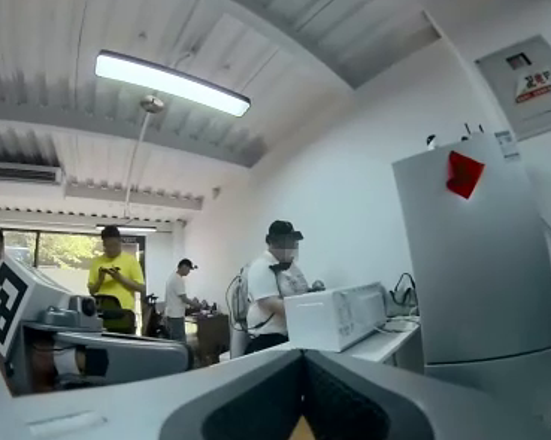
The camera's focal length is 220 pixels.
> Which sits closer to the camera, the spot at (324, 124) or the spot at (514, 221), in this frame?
spot at (514, 221)
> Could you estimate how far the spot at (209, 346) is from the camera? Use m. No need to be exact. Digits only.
3.0
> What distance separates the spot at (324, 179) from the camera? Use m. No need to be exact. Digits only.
2.0
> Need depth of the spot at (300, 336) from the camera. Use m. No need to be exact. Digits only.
0.9
